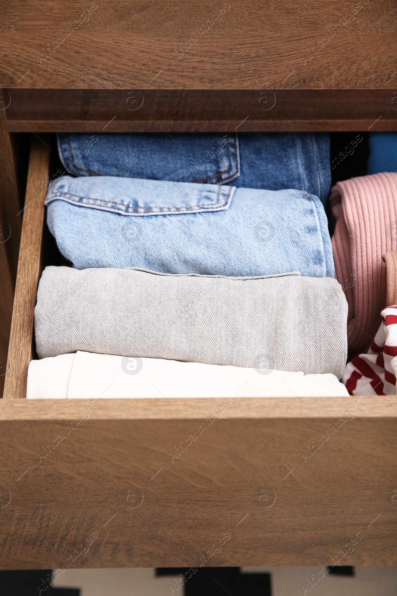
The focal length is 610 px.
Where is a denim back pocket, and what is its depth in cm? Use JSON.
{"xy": [140, 195], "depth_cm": 52.1}
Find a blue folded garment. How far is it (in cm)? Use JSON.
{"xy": [188, 228], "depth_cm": 51.0}
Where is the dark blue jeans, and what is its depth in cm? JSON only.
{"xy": [205, 158], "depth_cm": 54.2}
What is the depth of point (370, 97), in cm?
49.1
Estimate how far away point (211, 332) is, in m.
0.468
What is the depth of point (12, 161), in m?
0.519
